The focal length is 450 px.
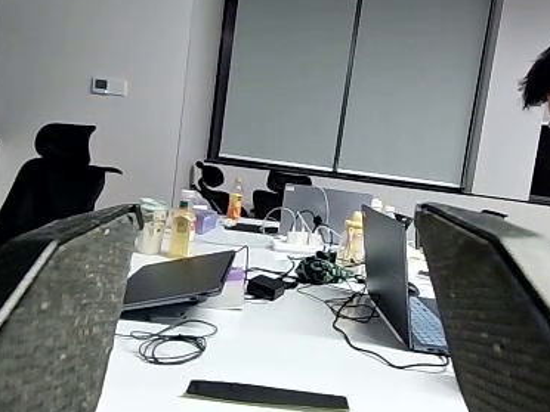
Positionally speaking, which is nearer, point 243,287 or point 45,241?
point 45,241

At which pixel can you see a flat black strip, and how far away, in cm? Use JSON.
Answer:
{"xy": [266, 399], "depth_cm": 60.0}

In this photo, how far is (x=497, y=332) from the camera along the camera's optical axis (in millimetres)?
69

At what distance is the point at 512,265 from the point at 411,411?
25.22 inches

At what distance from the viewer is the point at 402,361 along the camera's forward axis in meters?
0.78

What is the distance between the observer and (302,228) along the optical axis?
1.46 meters

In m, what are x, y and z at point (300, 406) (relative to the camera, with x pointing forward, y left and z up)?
(0.596, -0.033, -0.261)

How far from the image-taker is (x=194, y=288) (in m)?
0.82

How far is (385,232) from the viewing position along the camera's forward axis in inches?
36.04

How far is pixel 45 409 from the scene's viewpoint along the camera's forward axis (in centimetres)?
6.4

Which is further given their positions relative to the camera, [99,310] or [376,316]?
[376,316]

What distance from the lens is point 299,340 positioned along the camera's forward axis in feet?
2.64

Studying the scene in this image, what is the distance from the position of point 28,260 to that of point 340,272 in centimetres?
113.2

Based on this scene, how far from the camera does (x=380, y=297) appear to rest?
0.99 meters

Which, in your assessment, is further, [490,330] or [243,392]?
[243,392]

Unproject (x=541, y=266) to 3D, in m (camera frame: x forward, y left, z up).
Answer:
(0.065, -0.038, -0.009)

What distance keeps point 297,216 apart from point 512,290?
1433mm
